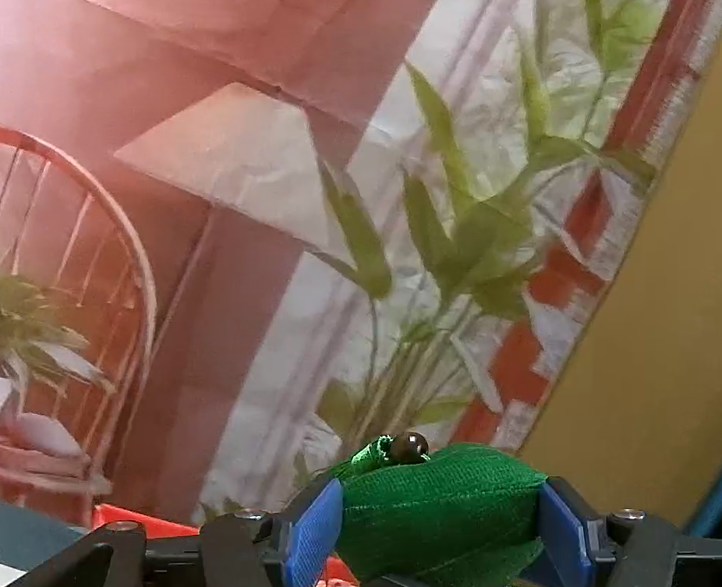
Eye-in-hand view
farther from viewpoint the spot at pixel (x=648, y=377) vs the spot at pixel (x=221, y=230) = The spot at pixel (x=648, y=377)
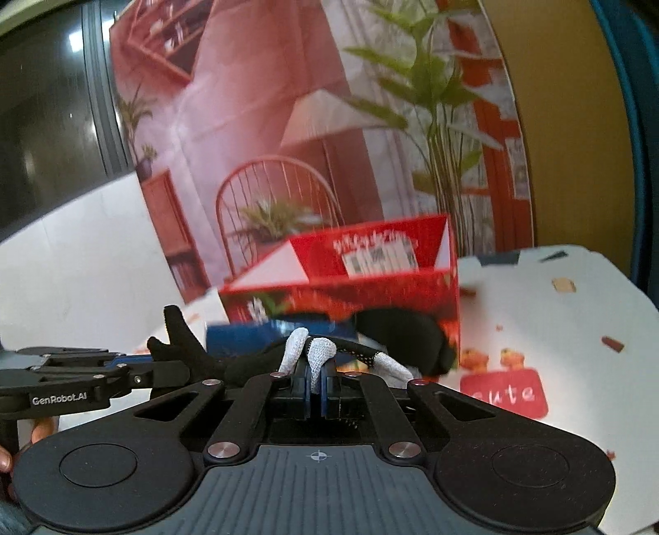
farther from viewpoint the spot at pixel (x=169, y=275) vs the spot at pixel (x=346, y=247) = The spot at pixel (x=169, y=275)
